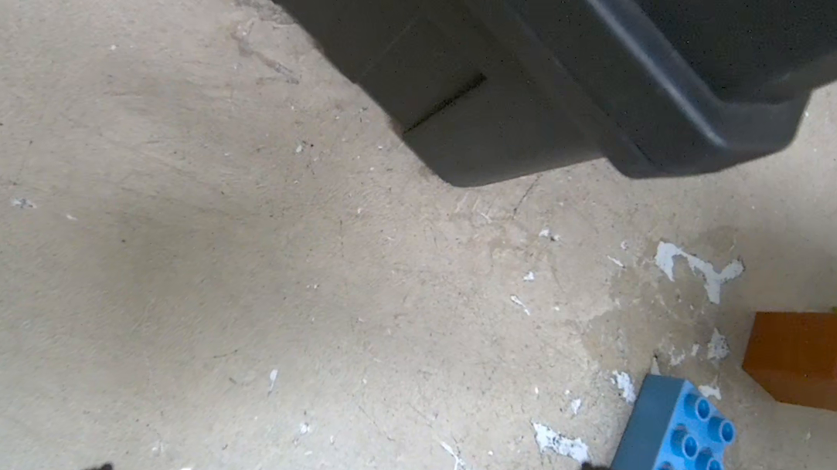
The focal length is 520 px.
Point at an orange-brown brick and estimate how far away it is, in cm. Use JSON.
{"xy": [817, 360], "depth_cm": 23.3}
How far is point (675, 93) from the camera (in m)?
0.10
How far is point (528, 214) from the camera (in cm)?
22.7
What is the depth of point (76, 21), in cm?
17.3
